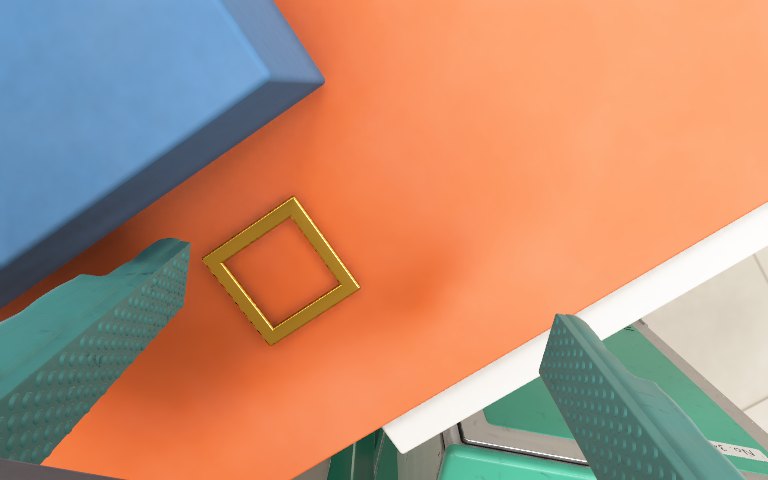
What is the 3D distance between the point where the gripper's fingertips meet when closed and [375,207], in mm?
80

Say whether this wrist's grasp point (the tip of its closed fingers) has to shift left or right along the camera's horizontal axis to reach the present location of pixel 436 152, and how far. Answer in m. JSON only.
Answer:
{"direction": "right", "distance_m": 0.029}

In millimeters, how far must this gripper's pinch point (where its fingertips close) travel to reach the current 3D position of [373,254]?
77

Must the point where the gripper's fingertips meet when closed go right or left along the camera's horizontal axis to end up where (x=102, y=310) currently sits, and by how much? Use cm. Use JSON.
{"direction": "left", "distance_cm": 6.2}

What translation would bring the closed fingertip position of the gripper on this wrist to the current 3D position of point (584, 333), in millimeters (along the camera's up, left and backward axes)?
(-6, -70, 17)

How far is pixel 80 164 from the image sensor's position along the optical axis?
0.142m

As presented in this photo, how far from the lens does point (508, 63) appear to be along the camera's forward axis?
0.260m

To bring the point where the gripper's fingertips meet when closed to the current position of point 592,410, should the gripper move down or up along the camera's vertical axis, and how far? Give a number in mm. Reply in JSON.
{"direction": "down", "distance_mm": 24}

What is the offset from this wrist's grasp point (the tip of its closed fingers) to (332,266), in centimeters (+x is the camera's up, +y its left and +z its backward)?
(1.2, 2.0, -7.4)

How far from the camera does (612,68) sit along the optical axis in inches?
10.23

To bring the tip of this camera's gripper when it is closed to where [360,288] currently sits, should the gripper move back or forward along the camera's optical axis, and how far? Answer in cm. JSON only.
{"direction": "forward", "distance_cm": 7.8}

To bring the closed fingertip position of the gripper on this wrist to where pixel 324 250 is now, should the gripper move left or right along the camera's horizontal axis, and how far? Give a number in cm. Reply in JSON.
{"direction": "left", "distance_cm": 2.4}

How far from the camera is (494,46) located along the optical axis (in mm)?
258

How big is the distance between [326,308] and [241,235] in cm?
5.4

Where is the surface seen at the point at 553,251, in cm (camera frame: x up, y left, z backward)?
(-0.6, -8.2, -28.2)

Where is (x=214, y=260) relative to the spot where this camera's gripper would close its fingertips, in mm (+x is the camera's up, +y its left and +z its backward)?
(15, 76, -73)

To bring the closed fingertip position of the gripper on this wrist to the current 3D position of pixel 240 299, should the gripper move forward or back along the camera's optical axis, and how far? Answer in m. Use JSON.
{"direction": "forward", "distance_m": 0.078}

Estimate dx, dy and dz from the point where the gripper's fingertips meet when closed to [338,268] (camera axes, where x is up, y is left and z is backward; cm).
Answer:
(1.1, 1.7, -7.4)

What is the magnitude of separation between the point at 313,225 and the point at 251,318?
0.187 feet

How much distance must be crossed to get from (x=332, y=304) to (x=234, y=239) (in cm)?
5.6
